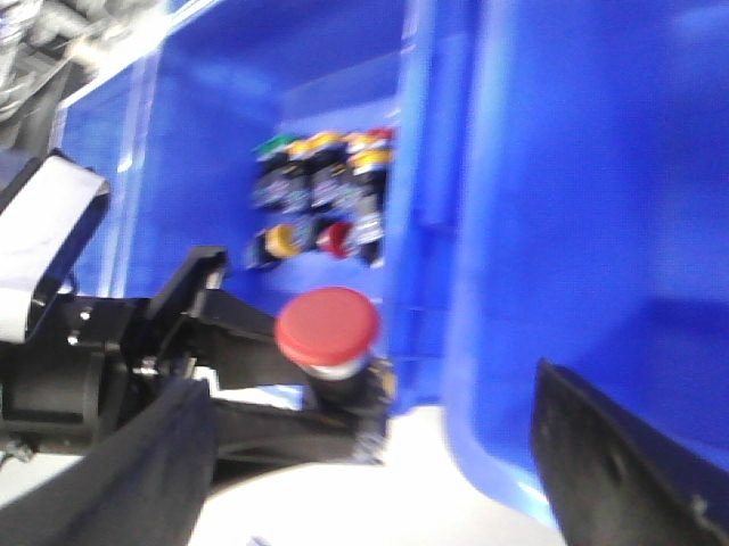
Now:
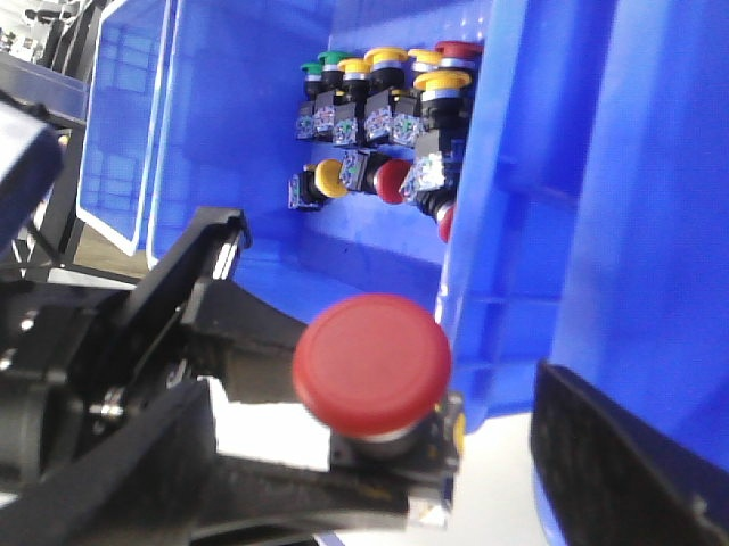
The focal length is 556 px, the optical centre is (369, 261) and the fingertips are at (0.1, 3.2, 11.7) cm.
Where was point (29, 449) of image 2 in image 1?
[90, 397]
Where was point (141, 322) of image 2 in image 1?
[160, 320]
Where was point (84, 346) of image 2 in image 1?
[129, 327]
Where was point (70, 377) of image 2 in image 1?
[121, 346]
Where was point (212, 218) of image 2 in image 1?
[203, 254]
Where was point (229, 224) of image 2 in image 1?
[217, 257]
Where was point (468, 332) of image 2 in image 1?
[398, 332]
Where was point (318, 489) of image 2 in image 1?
[295, 421]
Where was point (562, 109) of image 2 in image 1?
[454, 172]
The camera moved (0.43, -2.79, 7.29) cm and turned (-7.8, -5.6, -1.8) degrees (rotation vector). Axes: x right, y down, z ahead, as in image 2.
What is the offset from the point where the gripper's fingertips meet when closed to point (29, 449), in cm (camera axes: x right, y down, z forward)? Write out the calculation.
Same point in image 1: (90, 397)
Lens distortion: small
With the camera's turn undone = (90, 397) rotated by (7.8, 5.6, 1.8) degrees = (158, 308)
Parallax in y = 308 − 449 = -141 px
Pixels from centre = 308 − 261 = 47 px
Depth = (focal length × move down − pixels from centre × move ahead) ÷ parallax = (556 × (-2.79) − 47 × 7.29) ÷ (-141) = (-1551.24 − 342.63) ÷ (-141) = -1893.87 ÷ (-141) = 13.4 cm
Right of the camera = (x − centre x) × depth ÷ focal length = (29 − 369) × 13.4 ÷ 556 = -8.2 cm
Down from the camera = (y − centre y) × depth ÷ focal length = (449 − 261) × 13.4 ÷ 556 = 4.5 cm
From the fingertips = (right, down, depth) − fingertips = (-8.2, 4.5, 13.4) − (0.1, 3.2, 11.7) = (-8.3, 1.3, 1.7) cm
Between the fingers? no
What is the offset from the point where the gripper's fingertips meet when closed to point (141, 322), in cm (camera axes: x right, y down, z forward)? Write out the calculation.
Same point in image 1: (160, 320)
Lens distortion: small
With the camera's turn undone = (160, 320) rotated by (7.8, 5.6, 1.8) degrees = (220, 238)
Parallax in y = 238 − 322 = -84 px
Pixels from centre = 238 − 261 = -23 px
Depth = (focal length × move down − pixels from centre × move ahead) ÷ parallax = (556 × (-2.79) − (-23) × 7.29) ÷ (-84) = (-1551.24 − (-167.67)) ÷ (-84) = -1383.57 ÷ (-84) = 16.5 cm
Right of the camera = (x − centre x) × depth ÷ focal length = (141 − 369) × 16.5 ÷ 556 = -6.8 cm
Down from the camera = (y − centre y) × depth ÷ focal length = (322 − 261) × 16.5 ÷ 556 = 1.8 cm
From the fingertips = (right, down, depth) − fingertips = (-6.8, 1.8, 16.5) − (0.1, 3.2, 11.7) = (-6.9, -1.4, 4.8) cm
Between the fingers? no
